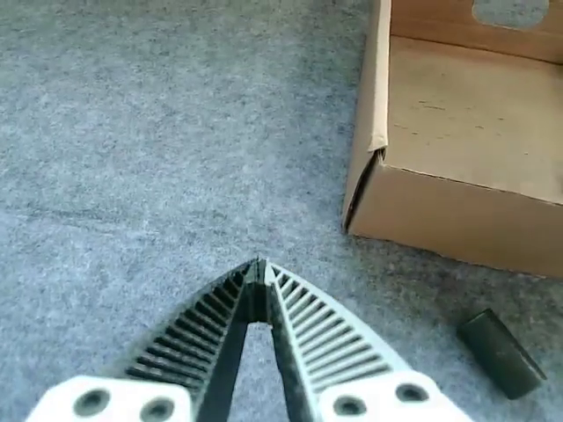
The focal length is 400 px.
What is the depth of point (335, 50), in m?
0.271
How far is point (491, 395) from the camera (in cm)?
16.2
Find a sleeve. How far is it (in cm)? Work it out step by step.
Position in the image: (501, 354)
Edges: (483, 368), (517, 341)
Span in the image = √((517 − 483)² + (368 − 341)²) = 43 px
Physical span ≈ 1.8 cm
Depth = focal length × physical span ÷ span in the image = 400 × 1.8 ÷ 43 = 16.7 cm
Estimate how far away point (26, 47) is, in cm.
25.1
